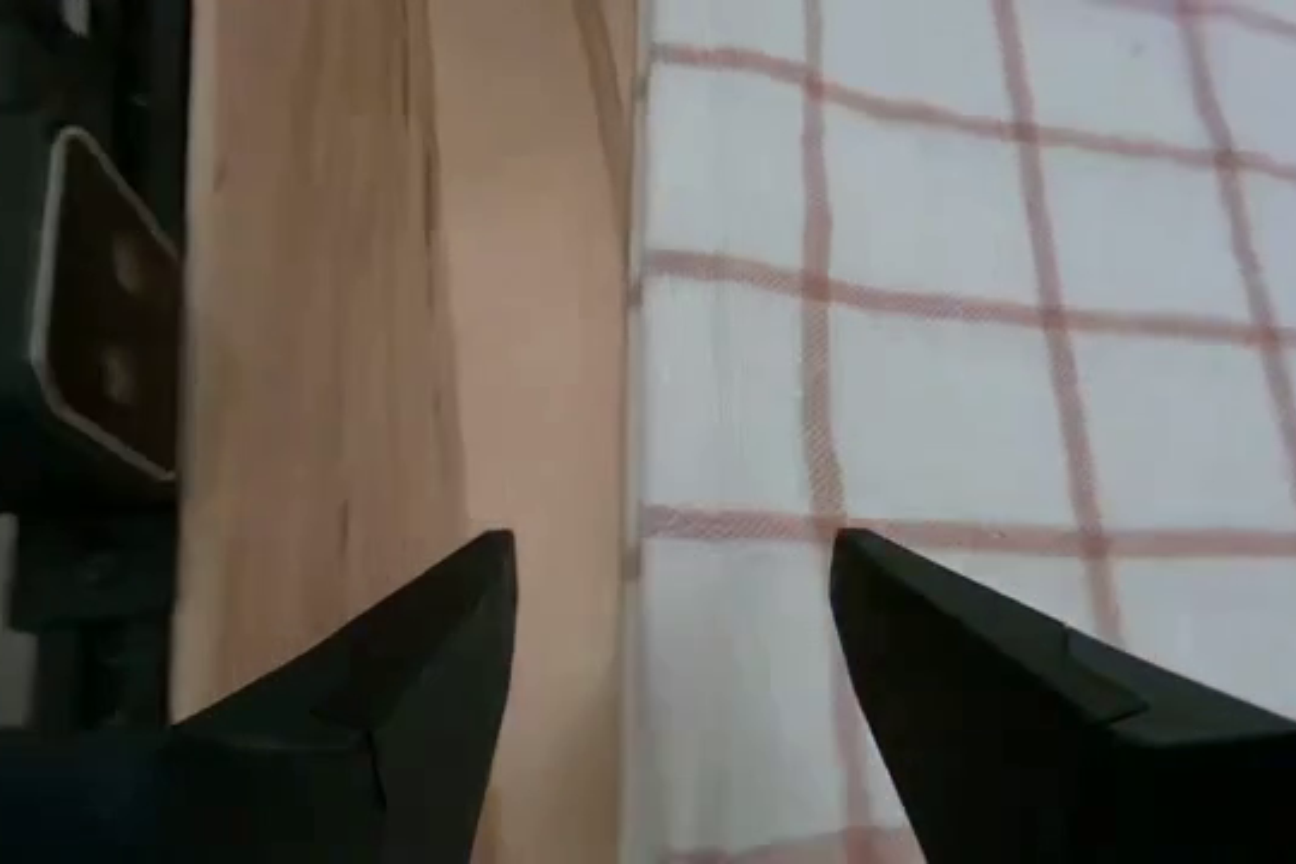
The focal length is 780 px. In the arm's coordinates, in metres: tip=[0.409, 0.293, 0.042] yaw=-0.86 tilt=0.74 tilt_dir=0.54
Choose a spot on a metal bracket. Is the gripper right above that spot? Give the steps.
Metal bracket: pixel (90, 313)
Spot straight below the gripper: (628, 614)
Error right in the image ≈ -0.086 m
Error up in the image ≈ 0.033 m
Image right, in the arm's axes = (cos(yaw), sin(yaw)) = (cos(-0.86), sin(-0.86)) = (0.652, -0.758)
Image up, in the arm's axes = (-sin(yaw), cos(yaw)) = (0.758, 0.652)
Move = error right × image right + error up × image up = -0.086 × (0.652, -0.758) + 0.033 × (0.758, 0.652) = (-0.031, 0.087) m
Target = tip + move = (0.409, 0.293) + (-0.031, 0.087) = (0.378, 0.380) m
Distance to move = √((-0.031)² + 0.087²) = 0.092 m
Lined up (within 0.02 m)? 0.092 ≥ 0.02, so no
